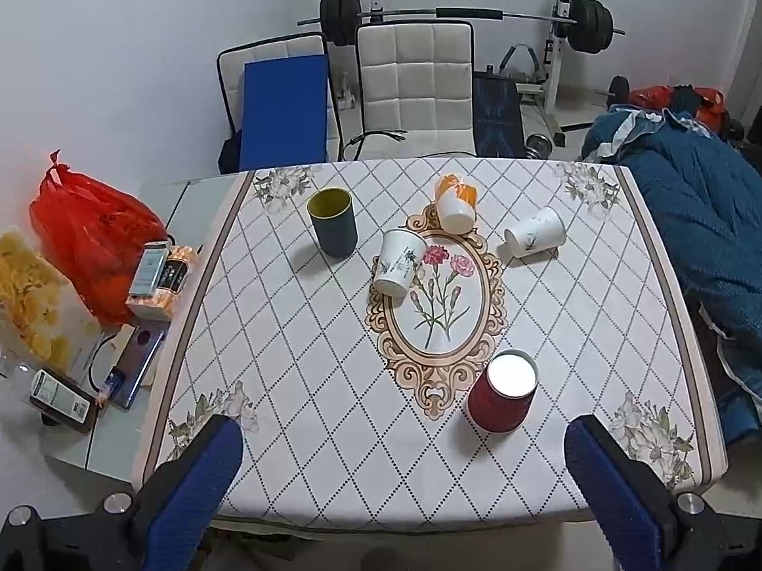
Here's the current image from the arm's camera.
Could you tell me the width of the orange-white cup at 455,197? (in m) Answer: ~0.068 m.
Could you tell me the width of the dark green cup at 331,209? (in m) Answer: ~0.065 m.
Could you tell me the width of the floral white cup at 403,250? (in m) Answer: ~0.059 m.
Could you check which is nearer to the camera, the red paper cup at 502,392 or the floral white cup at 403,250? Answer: The red paper cup.
